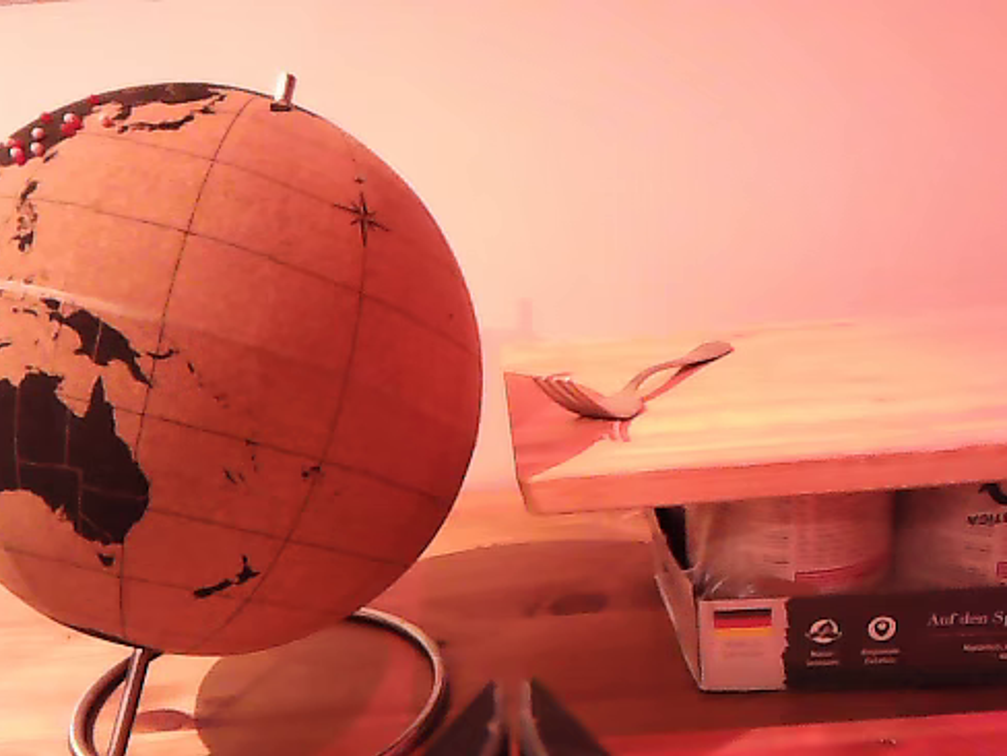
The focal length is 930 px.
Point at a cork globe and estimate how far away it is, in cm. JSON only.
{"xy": [186, 364], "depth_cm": 32.5}
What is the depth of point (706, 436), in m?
0.379
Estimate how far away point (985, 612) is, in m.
0.441
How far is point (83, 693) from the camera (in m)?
0.516
